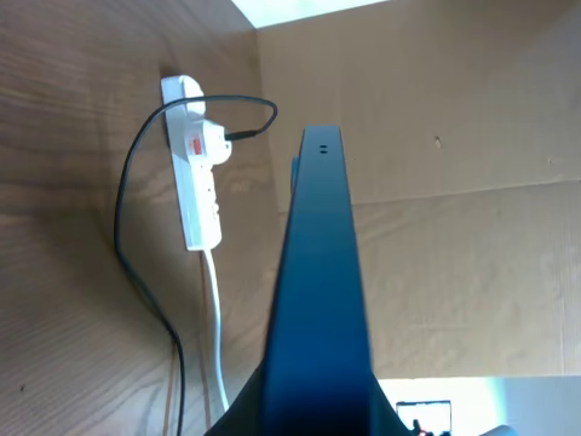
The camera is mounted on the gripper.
[INFO] the cardboard wall @ (496, 144) vs the phone @ (424, 417) nearer: the cardboard wall
[INFO] est. distance point (130, 237) to the phone @ (424, 417): 278.1cm
[INFO] range to point (492, 327): 81.2cm
[INFO] point (293, 80) vs point (179, 131) farther: point (293, 80)
[INFO] point (351, 59) depth estimate: 81.6cm
[INFO] point (380, 235) depth: 85.2cm
